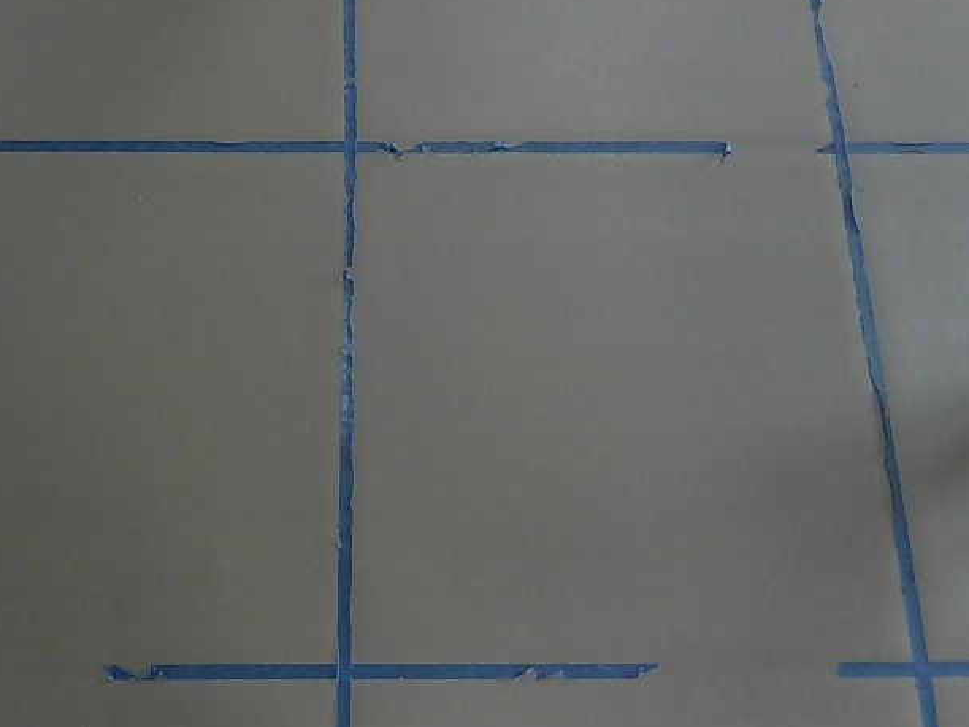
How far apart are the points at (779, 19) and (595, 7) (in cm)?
15.7
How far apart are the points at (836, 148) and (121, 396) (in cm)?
60.0
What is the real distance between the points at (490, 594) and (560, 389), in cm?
15.8
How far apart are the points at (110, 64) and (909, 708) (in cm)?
77.0
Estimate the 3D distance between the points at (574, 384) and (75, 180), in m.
0.424
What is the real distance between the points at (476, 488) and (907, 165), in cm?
44.2
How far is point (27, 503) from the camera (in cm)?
79.3
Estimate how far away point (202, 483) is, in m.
0.802
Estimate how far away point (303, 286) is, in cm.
85.4
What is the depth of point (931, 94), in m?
0.922
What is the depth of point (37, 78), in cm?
92.3
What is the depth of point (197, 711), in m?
0.746
